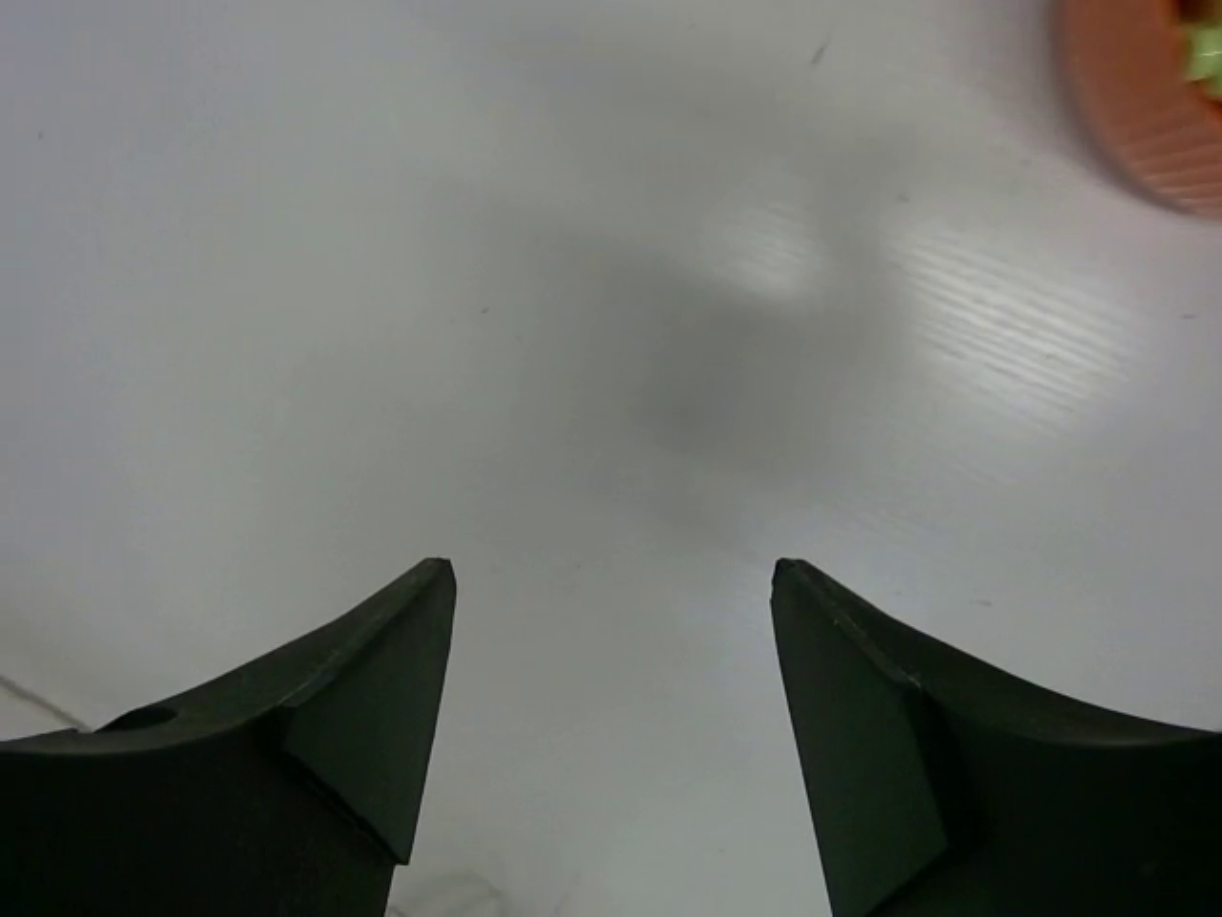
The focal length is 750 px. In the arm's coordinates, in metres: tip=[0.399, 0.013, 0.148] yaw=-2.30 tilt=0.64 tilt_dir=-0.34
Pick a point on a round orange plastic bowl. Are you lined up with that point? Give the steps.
Round orange plastic bowl: pixel (1152, 119)
Where the gripper would land if lowered straight down: (724, 414)
Gap right in the image ≈ 0.129 m
Gap up in the image ≈ 0.100 m
Image right, in the arm's axes = (cos(yaw), sin(yaw)) = (cos(-2.30), sin(-2.30)) = (-0.666, -0.746)
Image up, in the arm's axes = (-sin(yaw), cos(yaw)) = (0.746, -0.666)
Move = gap right × image right + gap up × image up = 0.129 × (-0.666, -0.746) + 0.100 × (0.746, -0.666) = (-0.011, -0.163) m
Target = tip + move = (0.399, 0.013) + (-0.011, -0.163) = (0.388, -0.150) m
Length of the move = √((-0.011)² + (-0.163)²) = 0.163 m
Lined up (within 0.02 m)? 0.163 ≥ 0.02, so no
